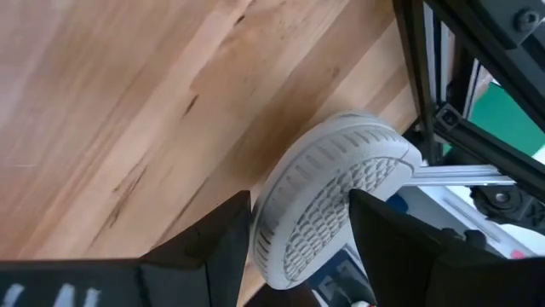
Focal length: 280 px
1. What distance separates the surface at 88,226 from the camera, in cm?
12.2 cm.
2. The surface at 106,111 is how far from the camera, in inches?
3.7 in.
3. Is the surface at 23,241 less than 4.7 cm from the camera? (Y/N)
N.
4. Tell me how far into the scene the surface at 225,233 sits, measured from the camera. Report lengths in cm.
6.9 cm.
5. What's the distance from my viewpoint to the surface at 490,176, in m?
0.273 m.
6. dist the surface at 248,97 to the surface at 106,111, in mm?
60 mm.
